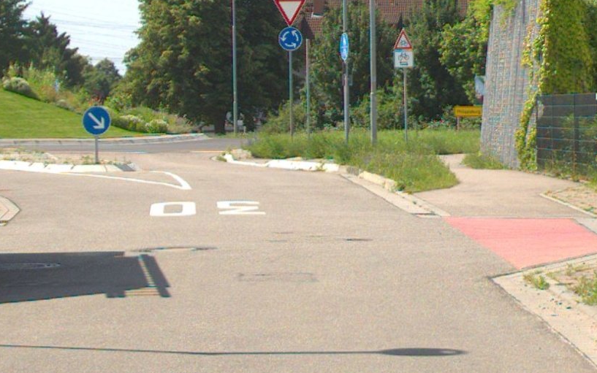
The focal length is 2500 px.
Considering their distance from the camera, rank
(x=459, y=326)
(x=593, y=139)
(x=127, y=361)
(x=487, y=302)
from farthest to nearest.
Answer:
(x=593, y=139) → (x=487, y=302) → (x=459, y=326) → (x=127, y=361)

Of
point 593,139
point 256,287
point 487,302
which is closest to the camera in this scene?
point 487,302

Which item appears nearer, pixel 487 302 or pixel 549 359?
pixel 549 359

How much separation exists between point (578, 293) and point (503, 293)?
581 mm

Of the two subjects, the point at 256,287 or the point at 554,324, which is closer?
the point at 554,324

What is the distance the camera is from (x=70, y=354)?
47.6 feet

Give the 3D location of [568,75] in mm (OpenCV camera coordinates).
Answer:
(5344, -2188, 49370)

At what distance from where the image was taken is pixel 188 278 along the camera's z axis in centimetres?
2018

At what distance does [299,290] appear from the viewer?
19.2 meters

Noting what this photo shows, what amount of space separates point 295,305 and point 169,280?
252 cm

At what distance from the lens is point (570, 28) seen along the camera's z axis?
4926 cm

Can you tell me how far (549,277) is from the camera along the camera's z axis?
67.7 ft

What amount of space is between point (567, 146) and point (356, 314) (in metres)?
30.4

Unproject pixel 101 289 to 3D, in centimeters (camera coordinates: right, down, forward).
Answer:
(-152, 79, 1952)

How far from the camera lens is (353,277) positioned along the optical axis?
20.5m

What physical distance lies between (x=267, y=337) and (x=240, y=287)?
392 centimetres

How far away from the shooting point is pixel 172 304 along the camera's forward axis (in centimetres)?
1800

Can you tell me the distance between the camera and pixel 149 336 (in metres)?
15.6

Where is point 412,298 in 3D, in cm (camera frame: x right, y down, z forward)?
(84, 82, 1849)

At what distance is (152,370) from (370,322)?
308 centimetres

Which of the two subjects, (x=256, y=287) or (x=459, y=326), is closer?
(x=459, y=326)

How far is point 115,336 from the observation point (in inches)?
611

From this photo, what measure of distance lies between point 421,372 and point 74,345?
2.44 m
